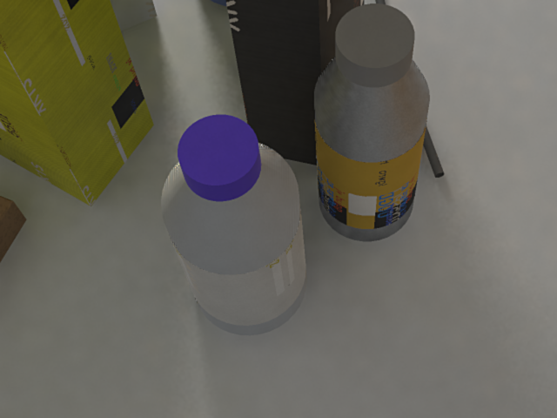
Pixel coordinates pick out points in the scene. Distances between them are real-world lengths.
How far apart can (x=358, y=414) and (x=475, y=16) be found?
0.774ft

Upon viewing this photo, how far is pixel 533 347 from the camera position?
43.0 centimetres

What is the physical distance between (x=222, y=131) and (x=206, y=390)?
14.7 centimetres

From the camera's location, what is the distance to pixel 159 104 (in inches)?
19.79

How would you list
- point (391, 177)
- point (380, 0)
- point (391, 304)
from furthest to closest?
point (380, 0) > point (391, 304) > point (391, 177)

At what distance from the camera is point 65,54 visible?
0.391 m

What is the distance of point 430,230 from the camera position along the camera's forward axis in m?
0.460

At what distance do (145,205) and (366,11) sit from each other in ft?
0.583

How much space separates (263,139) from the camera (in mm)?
470

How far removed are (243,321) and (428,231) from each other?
0.107m

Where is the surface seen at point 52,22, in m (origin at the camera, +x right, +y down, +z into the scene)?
(-0.092, -0.076, 0.373)

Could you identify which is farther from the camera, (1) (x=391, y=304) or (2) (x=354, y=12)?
(1) (x=391, y=304)

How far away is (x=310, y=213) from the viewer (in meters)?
0.468

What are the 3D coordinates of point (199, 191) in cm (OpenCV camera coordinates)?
(-2.9, -0.7, 33.8)

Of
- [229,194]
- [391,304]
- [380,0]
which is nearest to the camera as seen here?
[229,194]

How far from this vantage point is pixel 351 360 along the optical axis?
1.420 ft

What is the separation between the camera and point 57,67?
1.283 ft

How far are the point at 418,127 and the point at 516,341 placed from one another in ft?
0.406

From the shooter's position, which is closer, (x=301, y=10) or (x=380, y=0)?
(x=301, y=10)

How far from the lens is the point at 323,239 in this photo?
46.1cm

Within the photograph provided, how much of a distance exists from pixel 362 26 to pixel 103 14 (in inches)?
4.83

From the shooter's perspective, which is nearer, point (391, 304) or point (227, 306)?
point (227, 306)

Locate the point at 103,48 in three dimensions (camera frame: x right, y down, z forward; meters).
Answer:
(-0.080, -0.073, 0.415)
